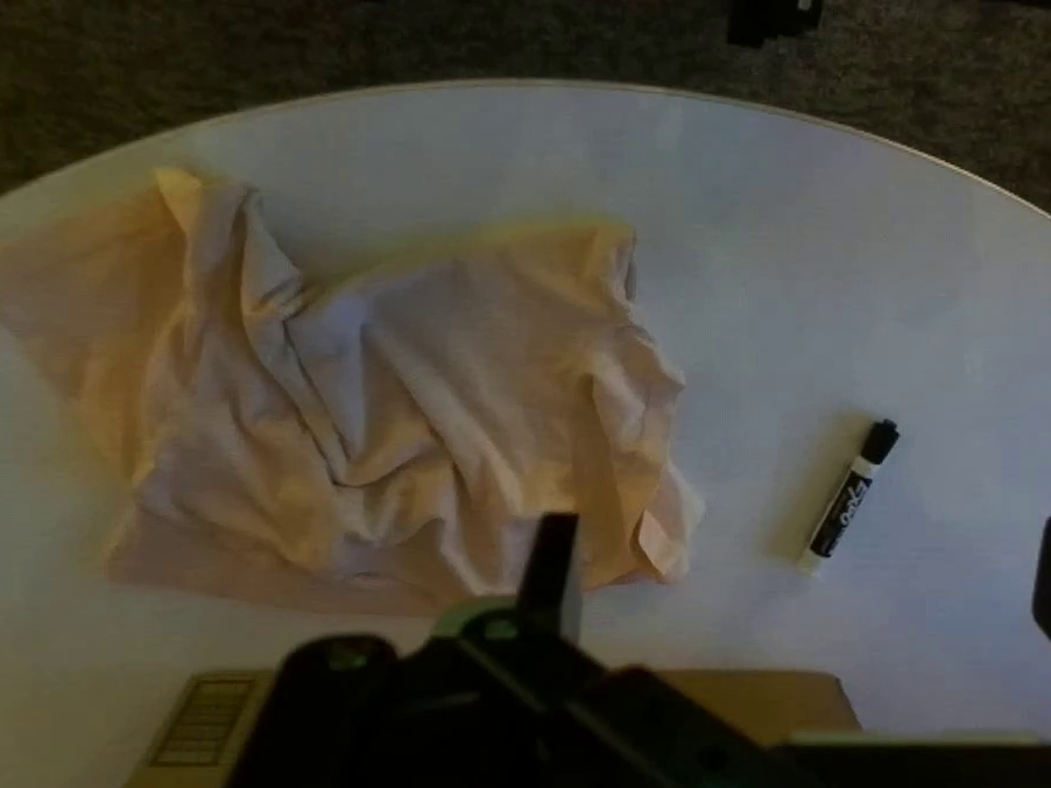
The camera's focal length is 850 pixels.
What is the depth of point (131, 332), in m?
0.502
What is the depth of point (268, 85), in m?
1.107
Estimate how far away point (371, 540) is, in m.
0.571
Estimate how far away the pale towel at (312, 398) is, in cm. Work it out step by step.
Actual size ≈ 38.5 cm
Edge pixels: (36, 364), (667, 442)
Apparent size = sqrt((667 - 36)^2 + (442 - 364)^2) = 636 px
Depth = focal length * actual size / apparent size = 850 * 38.5 / 636 = 51.5 cm
